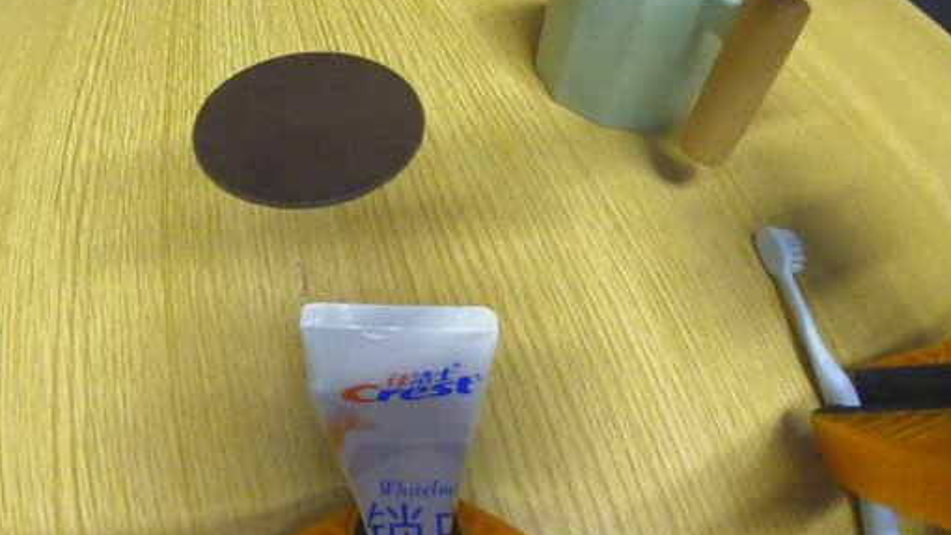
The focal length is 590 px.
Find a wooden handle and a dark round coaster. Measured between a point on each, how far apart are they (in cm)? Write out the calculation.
Wooden handle: at (772, 13), depth ~ 15.2 cm
Dark round coaster: at (308, 125), depth ~ 24.9 cm
Gap in the image plane ~ 16.4 cm
Depth gap = 24.9 - 15.2 = 9.7 cm
Total distance = sqrt(gap in the image plane**2 + depth gap**2) = sqrt(16.4**2 + 9.7**2) = 19.1 cm
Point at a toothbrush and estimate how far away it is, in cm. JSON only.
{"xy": [772, 241], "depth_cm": 21.7}
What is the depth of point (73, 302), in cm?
19.9
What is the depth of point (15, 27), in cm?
30.4
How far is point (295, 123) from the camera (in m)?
0.249
